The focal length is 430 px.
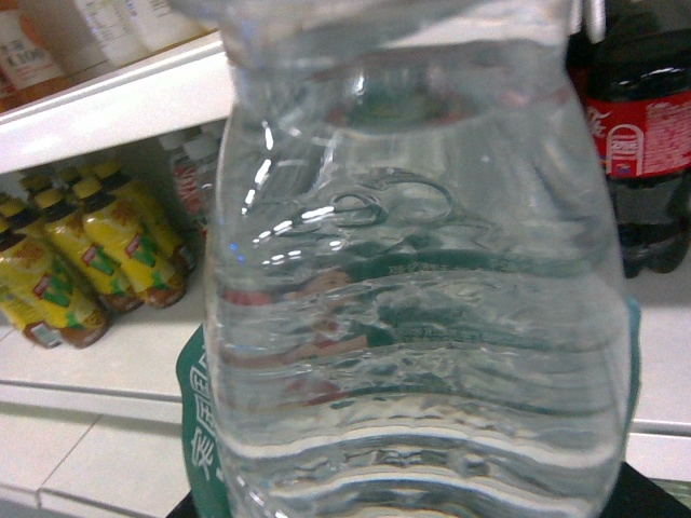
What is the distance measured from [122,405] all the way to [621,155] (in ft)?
1.880

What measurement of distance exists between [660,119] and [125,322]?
2.221ft

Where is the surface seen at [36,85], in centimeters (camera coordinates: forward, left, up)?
(55.5, 41.1, 23.7)

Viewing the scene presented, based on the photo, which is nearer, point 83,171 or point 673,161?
point 673,161

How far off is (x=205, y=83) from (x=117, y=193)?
0.443m

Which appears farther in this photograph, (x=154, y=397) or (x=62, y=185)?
(x=62, y=185)

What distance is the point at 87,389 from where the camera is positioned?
54.4 centimetres

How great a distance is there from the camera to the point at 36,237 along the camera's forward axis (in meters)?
0.561

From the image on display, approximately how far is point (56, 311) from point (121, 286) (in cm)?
8.7

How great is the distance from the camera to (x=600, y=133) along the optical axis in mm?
330

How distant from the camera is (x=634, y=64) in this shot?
30.0 centimetres

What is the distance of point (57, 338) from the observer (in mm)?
640

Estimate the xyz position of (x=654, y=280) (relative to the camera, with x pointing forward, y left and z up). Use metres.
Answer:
(0.385, -0.271, -0.011)

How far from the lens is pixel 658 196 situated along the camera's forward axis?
0.337m

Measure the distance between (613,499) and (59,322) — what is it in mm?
682

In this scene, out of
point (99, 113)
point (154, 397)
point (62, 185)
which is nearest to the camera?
point (99, 113)

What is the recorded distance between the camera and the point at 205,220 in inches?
22.73

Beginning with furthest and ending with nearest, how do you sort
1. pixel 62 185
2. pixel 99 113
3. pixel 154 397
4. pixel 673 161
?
pixel 62 185, pixel 154 397, pixel 673 161, pixel 99 113

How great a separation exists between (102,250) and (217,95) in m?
0.494

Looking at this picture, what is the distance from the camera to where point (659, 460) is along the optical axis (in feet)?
0.942

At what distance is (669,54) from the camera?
0.955ft

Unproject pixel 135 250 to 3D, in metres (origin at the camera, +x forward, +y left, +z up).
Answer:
(0.578, 0.293, 0.024)

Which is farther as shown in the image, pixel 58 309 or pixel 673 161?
pixel 58 309
